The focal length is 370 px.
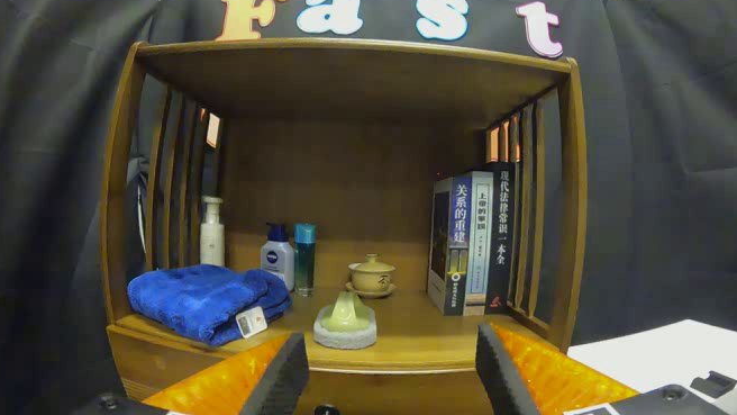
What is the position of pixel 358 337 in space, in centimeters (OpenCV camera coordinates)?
(-1.3, 17.9, 41.6)

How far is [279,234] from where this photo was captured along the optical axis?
0.670 meters

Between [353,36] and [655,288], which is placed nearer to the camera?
[655,288]

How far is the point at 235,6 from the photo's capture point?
4.218 ft

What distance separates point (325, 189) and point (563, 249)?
489 millimetres

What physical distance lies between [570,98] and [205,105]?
61.1 centimetres

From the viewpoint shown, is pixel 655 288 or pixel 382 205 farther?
pixel 655 288

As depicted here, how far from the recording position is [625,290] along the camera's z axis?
111.0 centimetres

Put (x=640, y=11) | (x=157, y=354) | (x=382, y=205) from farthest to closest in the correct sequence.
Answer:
(x=640, y=11)
(x=382, y=205)
(x=157, y=354)

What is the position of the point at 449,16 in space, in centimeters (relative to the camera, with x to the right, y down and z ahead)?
(32.1, -88.7, 127.8)

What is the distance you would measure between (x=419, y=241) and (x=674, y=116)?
1130mm

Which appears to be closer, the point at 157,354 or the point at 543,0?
the point at 157,354

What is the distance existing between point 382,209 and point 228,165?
34.8cm

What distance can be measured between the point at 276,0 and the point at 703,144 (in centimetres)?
176.7

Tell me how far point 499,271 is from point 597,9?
1672mm

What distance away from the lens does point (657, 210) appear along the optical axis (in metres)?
1.032

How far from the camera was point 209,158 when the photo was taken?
0.687 meters

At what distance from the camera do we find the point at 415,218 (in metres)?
0.747

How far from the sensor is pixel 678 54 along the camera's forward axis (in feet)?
3.008

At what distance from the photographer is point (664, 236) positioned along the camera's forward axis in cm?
98.6

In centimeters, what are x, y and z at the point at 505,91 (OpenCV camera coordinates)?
(19.6, -19.1, 48.1)

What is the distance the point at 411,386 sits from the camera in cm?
36.1

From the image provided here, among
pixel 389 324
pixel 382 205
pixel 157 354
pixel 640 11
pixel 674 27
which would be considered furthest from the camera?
pixel 640 11
